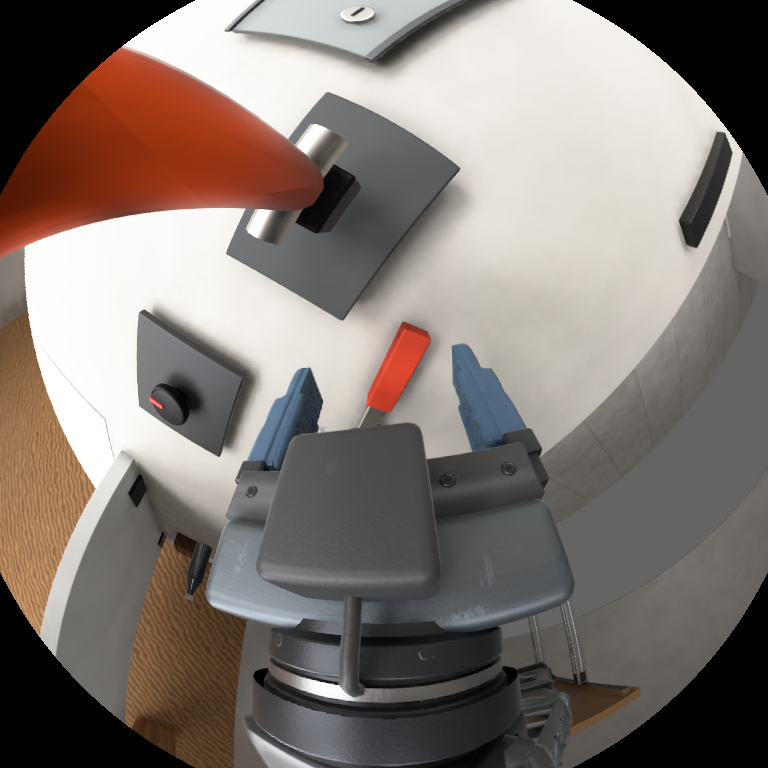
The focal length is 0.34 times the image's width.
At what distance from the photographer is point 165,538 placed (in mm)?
680

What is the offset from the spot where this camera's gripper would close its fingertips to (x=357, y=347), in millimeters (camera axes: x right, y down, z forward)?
(-22, -25, 57)

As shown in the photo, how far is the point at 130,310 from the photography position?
0.179 m

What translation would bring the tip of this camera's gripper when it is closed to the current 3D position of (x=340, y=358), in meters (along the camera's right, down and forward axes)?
(-0.037, -0.016, 0.063)

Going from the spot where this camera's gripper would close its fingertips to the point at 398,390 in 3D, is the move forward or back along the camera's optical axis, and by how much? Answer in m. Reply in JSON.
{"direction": "forward", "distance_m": 0.060}

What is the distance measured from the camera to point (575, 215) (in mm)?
140

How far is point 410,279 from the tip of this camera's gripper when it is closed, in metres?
0.079

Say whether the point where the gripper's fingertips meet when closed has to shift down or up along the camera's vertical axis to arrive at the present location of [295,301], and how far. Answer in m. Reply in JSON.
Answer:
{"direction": "up", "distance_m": 0.060}

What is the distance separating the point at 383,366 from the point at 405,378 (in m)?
0.021

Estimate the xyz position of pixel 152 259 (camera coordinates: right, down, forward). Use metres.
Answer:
(-0.220, -0.118, 0.154)

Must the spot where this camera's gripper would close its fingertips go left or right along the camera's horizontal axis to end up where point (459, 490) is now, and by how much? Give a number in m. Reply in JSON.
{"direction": "right", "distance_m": 0.020}

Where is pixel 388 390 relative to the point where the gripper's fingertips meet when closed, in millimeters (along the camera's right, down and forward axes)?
(4, 11, 60)

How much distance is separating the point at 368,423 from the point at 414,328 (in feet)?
0.336

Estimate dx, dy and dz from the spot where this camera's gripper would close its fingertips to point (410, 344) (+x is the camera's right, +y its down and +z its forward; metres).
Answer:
(0.021, -0.024, 0.036)

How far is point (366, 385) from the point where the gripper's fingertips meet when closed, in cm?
8.1

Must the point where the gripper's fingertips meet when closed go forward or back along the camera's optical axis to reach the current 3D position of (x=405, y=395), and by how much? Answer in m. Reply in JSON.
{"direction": "forward", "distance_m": 0.086}

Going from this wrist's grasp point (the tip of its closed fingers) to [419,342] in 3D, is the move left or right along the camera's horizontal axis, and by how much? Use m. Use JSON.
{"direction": "right", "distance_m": 0.027}

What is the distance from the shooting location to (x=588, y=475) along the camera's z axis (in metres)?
2.105

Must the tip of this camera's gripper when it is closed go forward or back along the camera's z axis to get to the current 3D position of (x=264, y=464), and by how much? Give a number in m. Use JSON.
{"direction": "back", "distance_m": 0.066}
